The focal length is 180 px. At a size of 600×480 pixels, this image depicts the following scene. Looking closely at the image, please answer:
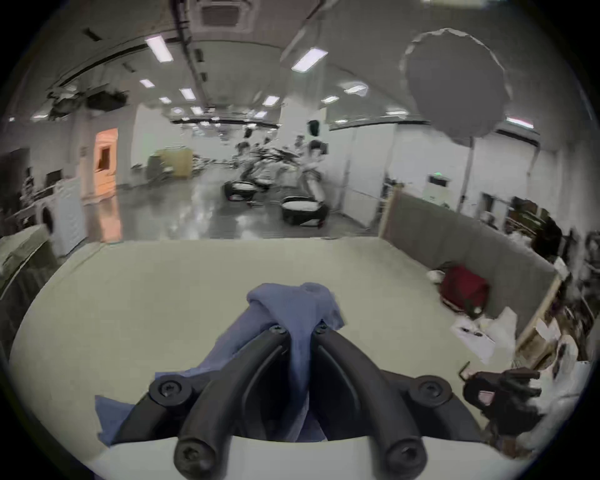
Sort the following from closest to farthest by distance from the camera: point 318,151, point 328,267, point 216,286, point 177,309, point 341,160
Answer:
1. point 177,309
2. point 216,286
3. point 328,267
4. point 318,151
5. point 341,160

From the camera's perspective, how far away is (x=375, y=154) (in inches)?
96.23

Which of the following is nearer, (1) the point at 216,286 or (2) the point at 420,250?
(1) the point at 216,286

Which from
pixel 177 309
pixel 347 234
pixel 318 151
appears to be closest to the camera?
pixel 177 309

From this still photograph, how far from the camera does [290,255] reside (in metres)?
0.834

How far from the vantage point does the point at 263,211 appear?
3.353 meters

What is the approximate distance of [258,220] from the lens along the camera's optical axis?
9.172ft

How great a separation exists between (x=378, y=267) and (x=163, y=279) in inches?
36.45

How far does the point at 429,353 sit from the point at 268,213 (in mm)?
3164

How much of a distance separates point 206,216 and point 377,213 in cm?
280.1

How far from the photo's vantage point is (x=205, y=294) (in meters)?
0.496

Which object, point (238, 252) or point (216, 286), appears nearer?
point (216, 286)

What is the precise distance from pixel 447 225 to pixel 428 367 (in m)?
0.725

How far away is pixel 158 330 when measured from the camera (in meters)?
0.321

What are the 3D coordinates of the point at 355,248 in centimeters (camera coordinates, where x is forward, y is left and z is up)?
(101.2, -32.1, -4.6)

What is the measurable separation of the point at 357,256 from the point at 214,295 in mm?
708

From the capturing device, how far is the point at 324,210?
2547mm

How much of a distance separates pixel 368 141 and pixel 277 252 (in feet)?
8.950

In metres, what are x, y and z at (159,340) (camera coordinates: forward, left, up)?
(0.297, 0.343, -0.245)

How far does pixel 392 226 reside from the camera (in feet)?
3.582

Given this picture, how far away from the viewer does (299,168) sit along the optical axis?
2.189 m

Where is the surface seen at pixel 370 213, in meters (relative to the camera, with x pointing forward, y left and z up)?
(2.670, -1.119, 0.428)
